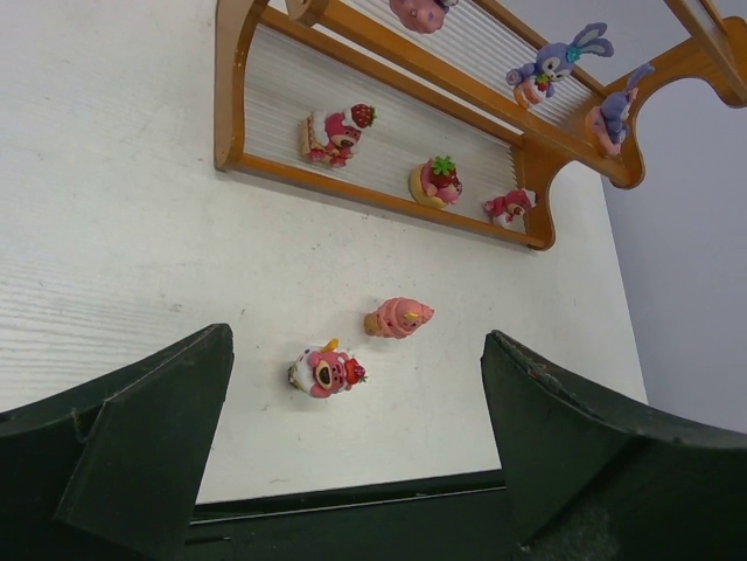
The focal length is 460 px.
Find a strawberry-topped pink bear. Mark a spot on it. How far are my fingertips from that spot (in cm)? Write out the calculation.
Where the fingertips would meet: at (355, 338), depth ≈ 14.9 cm
Strawberry-topped pink bear: at (330, 137), depth ≈ 42.4 cm
Forward = object depth - fingertip depth = 42.4 - 14.9 = 27.5 cm
Right of the fingertips ≈ -3.2 cm
Down from the fingertips ≈ -15.4 cm
Straight-line distance = sqrt(forward^2 + right^2 + down^2) = sqrt(27.5^2 + (-3.2)^2 + (-15.4)^2) = 31.7 cm
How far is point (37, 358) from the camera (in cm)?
28.0
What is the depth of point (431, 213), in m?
0.52
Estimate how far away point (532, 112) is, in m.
0.47
